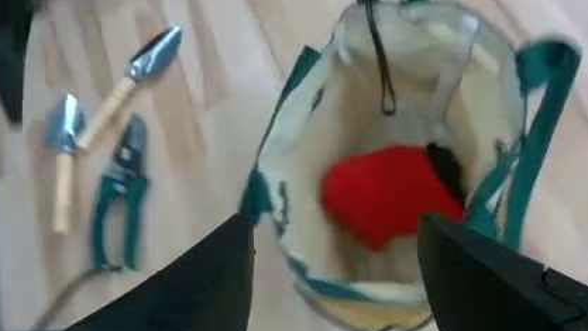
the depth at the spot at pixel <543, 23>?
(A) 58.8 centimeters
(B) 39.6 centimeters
B

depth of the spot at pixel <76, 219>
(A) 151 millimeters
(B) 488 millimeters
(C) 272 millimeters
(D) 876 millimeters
B

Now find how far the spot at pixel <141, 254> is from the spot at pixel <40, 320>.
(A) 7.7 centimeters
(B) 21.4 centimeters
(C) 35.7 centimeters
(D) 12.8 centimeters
D

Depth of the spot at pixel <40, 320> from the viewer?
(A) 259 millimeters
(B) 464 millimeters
B

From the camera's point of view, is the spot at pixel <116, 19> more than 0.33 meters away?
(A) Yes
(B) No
A

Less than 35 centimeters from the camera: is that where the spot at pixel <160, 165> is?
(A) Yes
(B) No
B

